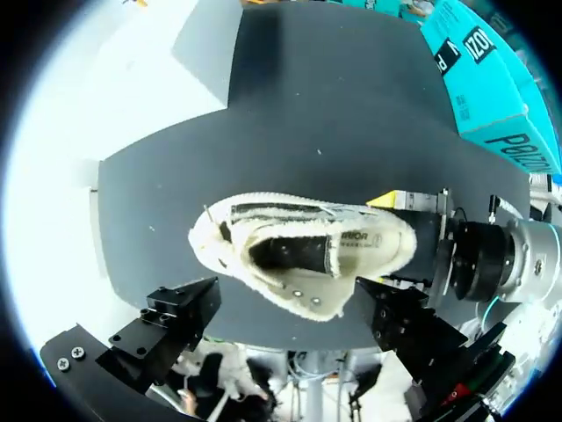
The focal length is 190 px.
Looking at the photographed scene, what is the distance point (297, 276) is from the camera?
0.562 feet

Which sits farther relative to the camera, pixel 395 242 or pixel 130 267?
pixel 130 267

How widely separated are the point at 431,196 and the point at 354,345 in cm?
25.7

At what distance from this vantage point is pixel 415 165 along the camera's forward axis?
20.3 centimetres

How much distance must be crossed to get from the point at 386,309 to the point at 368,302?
0.042 ft

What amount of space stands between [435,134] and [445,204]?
134 mm

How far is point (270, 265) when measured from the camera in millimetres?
179

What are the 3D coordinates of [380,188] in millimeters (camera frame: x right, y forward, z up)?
(121, 214, 35)

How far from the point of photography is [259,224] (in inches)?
6.14

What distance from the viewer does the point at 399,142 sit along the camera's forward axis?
203 mm

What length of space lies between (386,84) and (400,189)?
16.0 centimetres

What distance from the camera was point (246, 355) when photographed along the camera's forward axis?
0.80 meters

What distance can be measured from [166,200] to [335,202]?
255mm

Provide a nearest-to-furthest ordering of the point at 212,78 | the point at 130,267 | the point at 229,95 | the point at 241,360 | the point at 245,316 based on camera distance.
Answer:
the point at 212,78 < the point at 229,95 < the point at 245,316 < the point at 130,267 < the point at 241,360

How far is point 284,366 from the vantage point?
30.82 inches

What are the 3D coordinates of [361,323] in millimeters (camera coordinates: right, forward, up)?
(116, 237, -167)

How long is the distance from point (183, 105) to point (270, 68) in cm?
13.9

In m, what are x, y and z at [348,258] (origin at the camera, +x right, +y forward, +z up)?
(0.072, 0.204, -0.048)

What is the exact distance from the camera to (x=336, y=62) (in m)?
0.20

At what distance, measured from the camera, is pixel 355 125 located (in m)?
0.21

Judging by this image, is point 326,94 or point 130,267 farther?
point 130,267

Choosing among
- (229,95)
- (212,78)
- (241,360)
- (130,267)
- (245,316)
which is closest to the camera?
(212,78)
